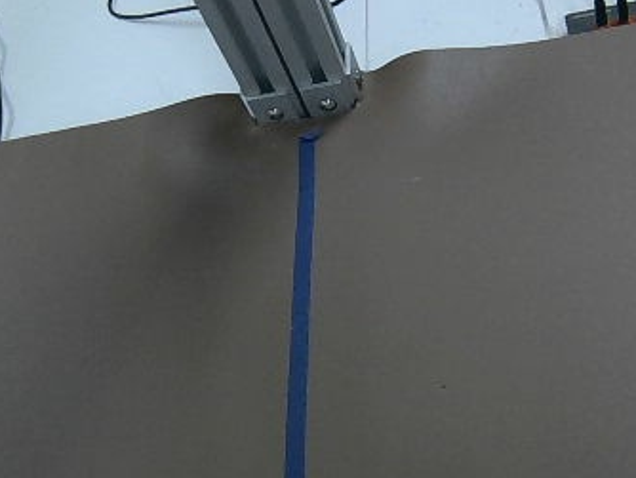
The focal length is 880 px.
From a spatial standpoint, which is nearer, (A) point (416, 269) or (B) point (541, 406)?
(B) point (541, 406)

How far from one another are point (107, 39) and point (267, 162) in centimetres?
35.9

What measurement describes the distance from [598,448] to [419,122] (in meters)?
0.218

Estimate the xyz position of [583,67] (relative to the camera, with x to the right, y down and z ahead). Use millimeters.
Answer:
(152, -98, 497)

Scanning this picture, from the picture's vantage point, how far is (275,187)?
518 millimetres

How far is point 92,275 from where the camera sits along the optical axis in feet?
1.721

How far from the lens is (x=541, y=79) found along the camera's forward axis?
503mm

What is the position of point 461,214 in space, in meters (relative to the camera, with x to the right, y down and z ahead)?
(0.077, -0.013, 0.469)

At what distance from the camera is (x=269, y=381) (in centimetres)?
44.9

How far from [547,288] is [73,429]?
0.842 ft

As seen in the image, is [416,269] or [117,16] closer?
[416,269]

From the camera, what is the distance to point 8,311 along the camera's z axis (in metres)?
0.529

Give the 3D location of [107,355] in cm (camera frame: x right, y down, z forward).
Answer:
(-11.5, 6.4, 49.0)

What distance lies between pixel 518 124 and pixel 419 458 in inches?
7.83

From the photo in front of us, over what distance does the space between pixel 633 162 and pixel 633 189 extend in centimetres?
1.8

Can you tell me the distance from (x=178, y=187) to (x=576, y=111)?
0.783 feet

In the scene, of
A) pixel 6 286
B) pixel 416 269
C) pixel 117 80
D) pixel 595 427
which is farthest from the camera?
pixel 117 80

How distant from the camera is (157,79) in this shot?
77.1cm

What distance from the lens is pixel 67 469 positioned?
458 mm

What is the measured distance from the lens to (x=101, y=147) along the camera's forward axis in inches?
22.92

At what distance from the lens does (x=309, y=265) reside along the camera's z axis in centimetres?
48.2

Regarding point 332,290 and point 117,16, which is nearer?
point 332,290

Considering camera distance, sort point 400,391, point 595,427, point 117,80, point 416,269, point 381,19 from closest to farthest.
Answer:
point 595,427 < point 400,391 < point 416,269 < point 381,19 < point 117,80
